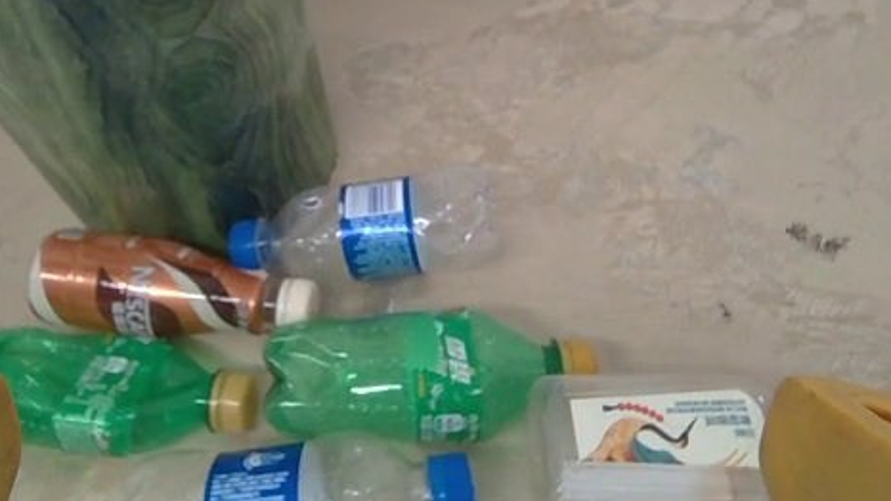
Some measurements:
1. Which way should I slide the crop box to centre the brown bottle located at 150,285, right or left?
left
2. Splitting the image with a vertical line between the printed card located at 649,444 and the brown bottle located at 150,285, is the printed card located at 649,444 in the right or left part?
right
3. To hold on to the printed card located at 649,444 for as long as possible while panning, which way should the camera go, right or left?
right
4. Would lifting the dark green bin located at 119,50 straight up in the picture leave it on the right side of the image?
no
